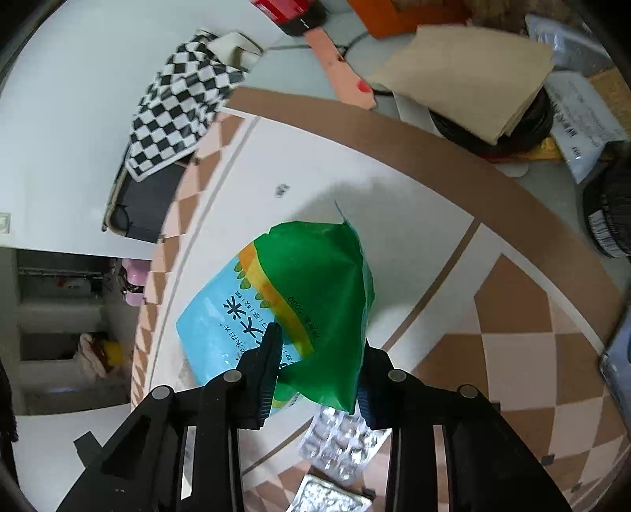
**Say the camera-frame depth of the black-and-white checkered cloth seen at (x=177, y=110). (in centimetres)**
50.0 centimetres

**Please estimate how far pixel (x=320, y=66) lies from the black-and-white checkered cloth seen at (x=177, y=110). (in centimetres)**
56.4 centimetres

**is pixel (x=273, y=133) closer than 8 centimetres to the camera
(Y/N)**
N

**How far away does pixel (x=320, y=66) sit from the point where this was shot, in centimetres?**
18.0 centimetres

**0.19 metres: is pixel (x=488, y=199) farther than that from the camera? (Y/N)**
N

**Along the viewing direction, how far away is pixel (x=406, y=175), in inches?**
5.4 inches

